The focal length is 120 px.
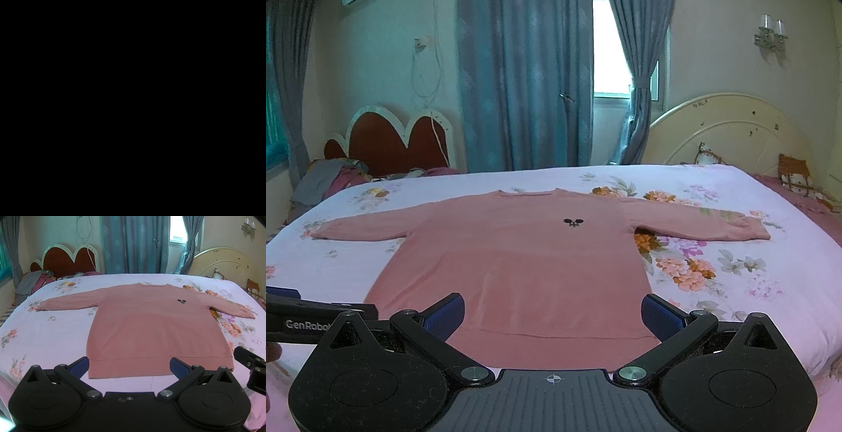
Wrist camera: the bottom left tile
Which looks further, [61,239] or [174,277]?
[61,239]

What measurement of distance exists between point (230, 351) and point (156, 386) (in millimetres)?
289

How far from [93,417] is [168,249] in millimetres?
1676

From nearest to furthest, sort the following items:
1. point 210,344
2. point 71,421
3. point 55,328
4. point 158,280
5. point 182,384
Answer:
point 71,421 → point 182,384 → point 210,344 → point 55,328 → point 158,280

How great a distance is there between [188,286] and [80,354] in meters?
0.709

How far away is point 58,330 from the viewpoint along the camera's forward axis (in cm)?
41.9

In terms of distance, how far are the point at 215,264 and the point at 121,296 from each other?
5.495 ft

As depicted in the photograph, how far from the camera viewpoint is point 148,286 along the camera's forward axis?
26.72 inches

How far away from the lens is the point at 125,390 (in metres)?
0.267

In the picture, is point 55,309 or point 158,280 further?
point 158,280

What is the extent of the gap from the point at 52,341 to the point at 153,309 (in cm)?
41.3

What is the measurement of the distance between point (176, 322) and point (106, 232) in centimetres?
150.1

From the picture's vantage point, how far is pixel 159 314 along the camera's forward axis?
46.8cm

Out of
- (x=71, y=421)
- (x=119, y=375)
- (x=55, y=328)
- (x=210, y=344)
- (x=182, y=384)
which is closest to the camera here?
(x=71, y=421)

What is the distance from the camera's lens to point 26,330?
0.424 meters

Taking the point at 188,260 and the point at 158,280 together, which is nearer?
the point at 158,280

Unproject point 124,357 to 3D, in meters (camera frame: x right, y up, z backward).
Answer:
(-0.016, -0.076, -0.334)

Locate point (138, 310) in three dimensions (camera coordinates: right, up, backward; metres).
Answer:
(0.033, 0.075, -0.491)

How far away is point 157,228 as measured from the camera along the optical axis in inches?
43.53

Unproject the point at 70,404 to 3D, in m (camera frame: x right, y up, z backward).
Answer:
(-0.030, -0.037, -0.048)

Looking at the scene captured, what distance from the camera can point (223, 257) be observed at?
1.192 m

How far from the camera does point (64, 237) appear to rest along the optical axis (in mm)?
1268

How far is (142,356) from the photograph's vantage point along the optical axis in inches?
13.07
